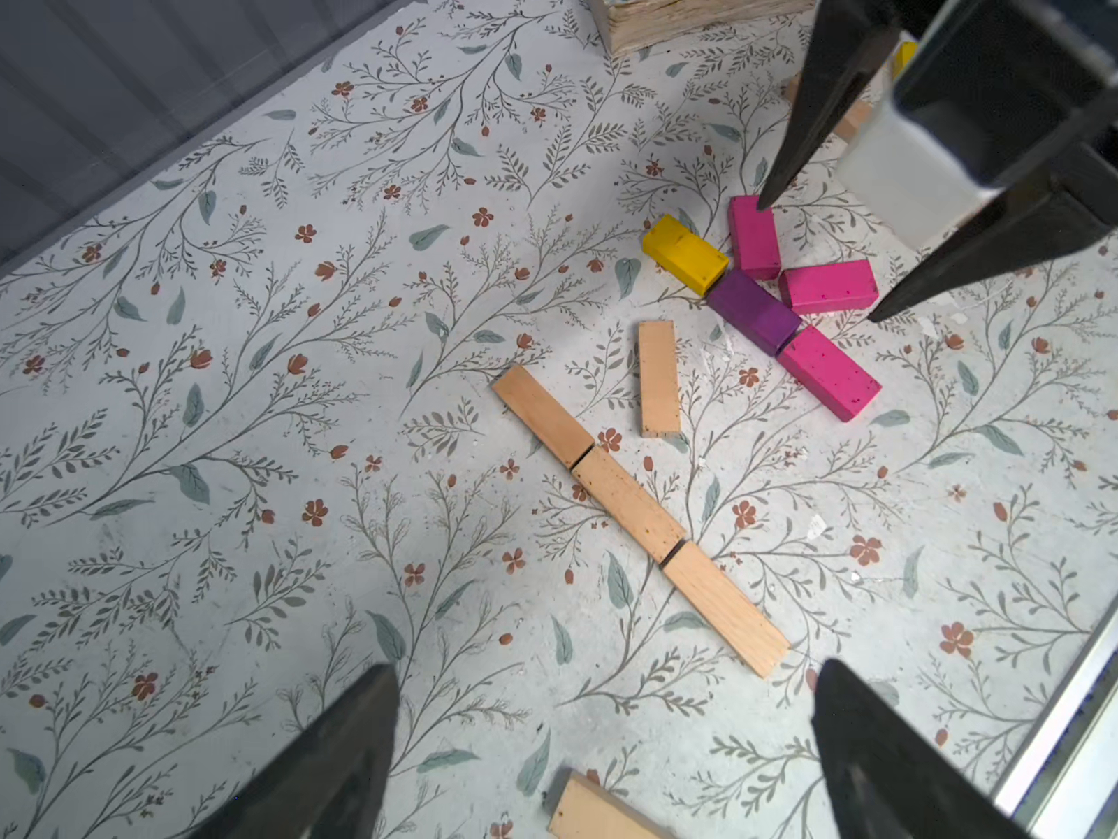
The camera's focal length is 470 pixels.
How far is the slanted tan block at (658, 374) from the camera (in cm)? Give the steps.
True size ~ 7.6 cm
Opposite edges: (657, 321), (661, 436)
Apparent size = sqrt((661 - 657)**2 + (436 - 321)**2) = 115 px
Distance from the camera = focal length * true size / apparent size = 470 * 7.6 / 115 = 31.1 cm
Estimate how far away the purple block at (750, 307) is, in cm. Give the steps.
True size ~ 6.1 cm
Opposite edges: (718, 281), (789, 340)
Apparent size = sqrt((789 - 718)**2 + (340 - 281)**2) = 92 px
Distance from the camera = focal length * true size / apparent size = 470 * 6.1 / 92 = 31.2 cm
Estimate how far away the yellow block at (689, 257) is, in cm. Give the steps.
True size ~ 6.0 cm
Opposite edges: (652, 228), (717, 279)
Apparent size = sqrt((717 - 652)**2 + (279 - 228)**2) = 83 px
Distance from the camera = focal length * true size / apparent size = 470 * 6.0 / 83 = 34.0 cm
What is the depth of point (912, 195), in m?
0.099
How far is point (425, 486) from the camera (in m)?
0.307
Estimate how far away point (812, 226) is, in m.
0.355
